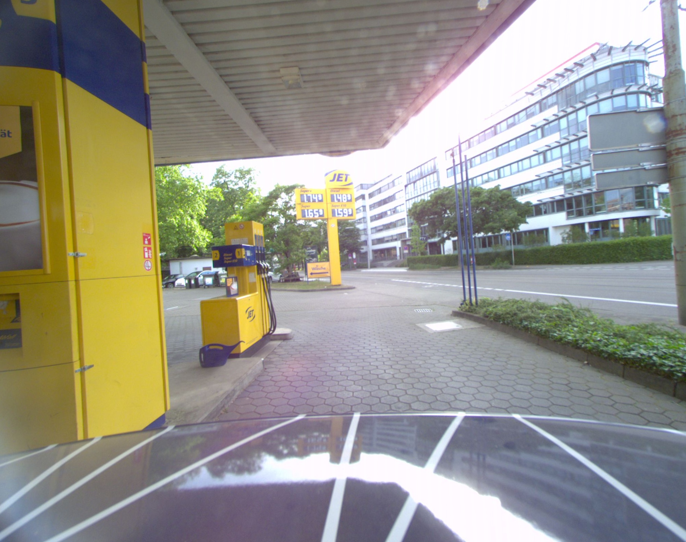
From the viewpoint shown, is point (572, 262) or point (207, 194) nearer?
point (572, 262)

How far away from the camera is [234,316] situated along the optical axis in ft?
15.6

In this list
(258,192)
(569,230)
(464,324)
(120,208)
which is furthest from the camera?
(258,192)

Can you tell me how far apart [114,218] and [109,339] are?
0.90 m

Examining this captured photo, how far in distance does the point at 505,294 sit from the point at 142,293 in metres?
14.0

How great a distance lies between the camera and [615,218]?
2969 centimetres

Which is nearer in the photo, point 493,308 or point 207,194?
point 493,308

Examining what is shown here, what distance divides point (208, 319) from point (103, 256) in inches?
101

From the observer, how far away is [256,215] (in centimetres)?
2589

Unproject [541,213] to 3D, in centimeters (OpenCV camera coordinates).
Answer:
(2694, -782, 4021)

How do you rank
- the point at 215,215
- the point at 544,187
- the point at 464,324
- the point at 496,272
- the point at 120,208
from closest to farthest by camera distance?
1. the point at 120,208
2. the point at 464,324
3. the point at 496,272
4. the point at 544,187
5. the point at 215,215

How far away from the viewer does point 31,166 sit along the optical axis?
6.21 ft

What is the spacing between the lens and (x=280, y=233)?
1001 inches

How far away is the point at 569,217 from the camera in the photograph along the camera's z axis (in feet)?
118

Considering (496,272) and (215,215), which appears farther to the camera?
(215,215)

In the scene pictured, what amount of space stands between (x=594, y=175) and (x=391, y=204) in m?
67.3

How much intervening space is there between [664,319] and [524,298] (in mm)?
4767

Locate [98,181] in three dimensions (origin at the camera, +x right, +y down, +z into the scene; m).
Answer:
(-1.76, -0.65, 2.31)

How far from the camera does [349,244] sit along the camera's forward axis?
64.2m

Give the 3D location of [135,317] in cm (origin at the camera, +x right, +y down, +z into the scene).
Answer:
(-167, 37, 261)

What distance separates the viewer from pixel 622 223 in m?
29.5

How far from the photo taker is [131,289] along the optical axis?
8.46ft

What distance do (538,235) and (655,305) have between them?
128 ft
